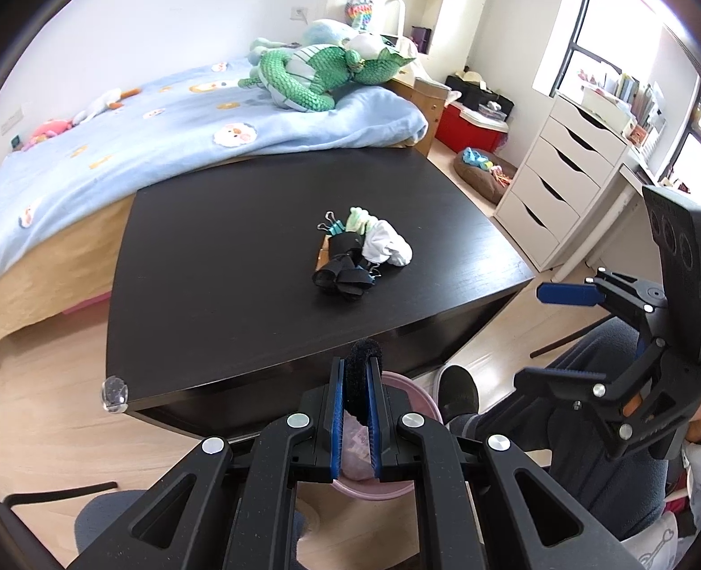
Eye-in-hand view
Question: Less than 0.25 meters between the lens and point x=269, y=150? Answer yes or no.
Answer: No.

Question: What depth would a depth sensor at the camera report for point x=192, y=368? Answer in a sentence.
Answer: In camera coordinates, point x=192, y=368 has a depth of 0.222 meters.

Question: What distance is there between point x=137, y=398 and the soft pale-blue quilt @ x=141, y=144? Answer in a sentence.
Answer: In the real scene, point x=137, y=398 and the soft pale-blue quilt @ x=141, y=144 are separated by 0.526 meters, point to point.

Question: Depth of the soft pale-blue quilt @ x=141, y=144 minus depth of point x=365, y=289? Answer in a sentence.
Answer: From the viewpoint, the soft pale-blue quilt @ x=141, y=144 is farther than point x=365, y=289 by approximately 0.121 meters.

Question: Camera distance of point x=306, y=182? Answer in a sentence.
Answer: The distance from the camera to point x=306, y=182 is 0.418 meters.

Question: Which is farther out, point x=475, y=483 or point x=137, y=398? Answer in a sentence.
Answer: Comparing point x=475, y=483 with point x=137, y=398, the object at greater depth is point x=137, y=398.

